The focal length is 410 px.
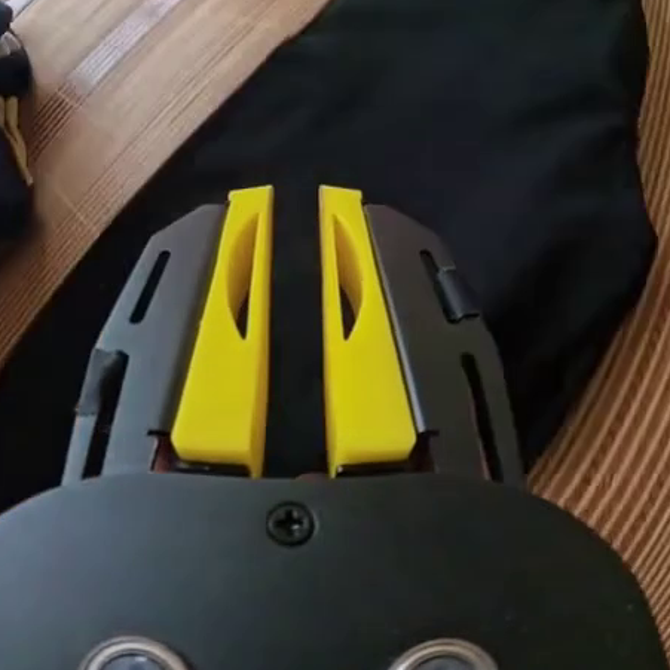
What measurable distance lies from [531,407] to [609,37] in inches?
14.22

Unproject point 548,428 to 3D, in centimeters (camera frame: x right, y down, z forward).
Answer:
(16.6, 8.1, 31.2)

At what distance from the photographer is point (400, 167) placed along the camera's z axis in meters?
0.36

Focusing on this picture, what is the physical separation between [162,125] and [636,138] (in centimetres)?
54.2

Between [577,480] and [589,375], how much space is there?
0.275ft

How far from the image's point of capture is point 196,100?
1.439ft

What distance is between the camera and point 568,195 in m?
0.30

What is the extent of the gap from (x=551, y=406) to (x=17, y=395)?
1.740 feet

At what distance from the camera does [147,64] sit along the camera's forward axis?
47.3cm

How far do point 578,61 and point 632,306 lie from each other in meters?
0.23

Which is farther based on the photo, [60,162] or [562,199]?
[60,162]

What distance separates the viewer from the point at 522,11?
1.068 ft

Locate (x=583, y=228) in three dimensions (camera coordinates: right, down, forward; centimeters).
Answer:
(20.1, -7.2, 29.6)

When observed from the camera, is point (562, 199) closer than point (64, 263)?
Yes

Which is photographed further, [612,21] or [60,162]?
[60,162]

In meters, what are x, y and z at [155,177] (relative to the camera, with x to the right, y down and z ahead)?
(-0.210, -0.174, 0.425)

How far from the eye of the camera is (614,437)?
30.4 cm

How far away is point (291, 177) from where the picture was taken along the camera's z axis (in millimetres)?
388

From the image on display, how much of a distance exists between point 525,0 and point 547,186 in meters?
0.23

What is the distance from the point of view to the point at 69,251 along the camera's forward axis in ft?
1.39

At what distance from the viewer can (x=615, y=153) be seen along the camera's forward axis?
29.8 cm
